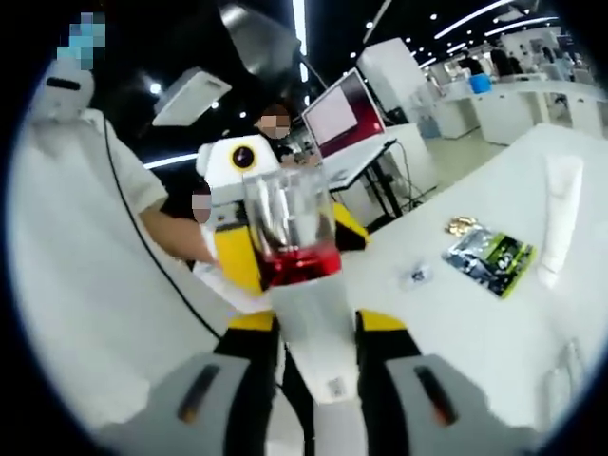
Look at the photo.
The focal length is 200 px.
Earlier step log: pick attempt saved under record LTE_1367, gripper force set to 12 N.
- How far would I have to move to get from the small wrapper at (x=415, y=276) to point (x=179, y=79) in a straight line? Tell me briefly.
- Around 2891mm, point to point.
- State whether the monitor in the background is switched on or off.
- The monitor is on, with its screen lit up.
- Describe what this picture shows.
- A fisheye view from a gripper shows its yellow-tipped jaws around a clear, red and white cylindrical item above a white table, with people, a monitor and a bright room of white counters behind.
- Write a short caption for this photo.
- A gripper holds a clear-topped container over a white table in a brightly lit room.
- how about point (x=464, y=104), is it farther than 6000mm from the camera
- no
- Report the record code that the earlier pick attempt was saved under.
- The pick attempt was saved under record LTE_1367.
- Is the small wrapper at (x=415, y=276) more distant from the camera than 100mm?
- yes
